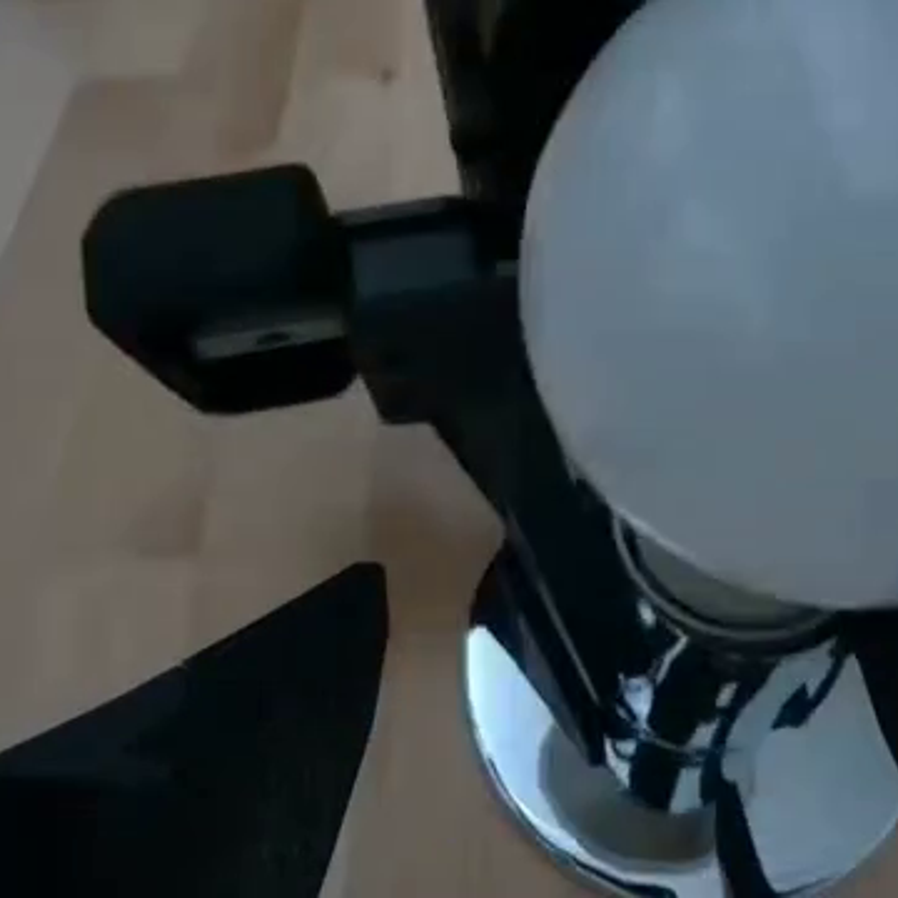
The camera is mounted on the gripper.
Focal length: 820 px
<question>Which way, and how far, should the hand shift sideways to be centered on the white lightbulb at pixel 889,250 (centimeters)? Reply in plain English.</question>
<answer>My estimate is 1.6 cm to the right.</answer>
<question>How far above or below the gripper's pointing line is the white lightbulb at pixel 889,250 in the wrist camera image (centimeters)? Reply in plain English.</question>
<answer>Target offset 4.9 cm up.</answer>
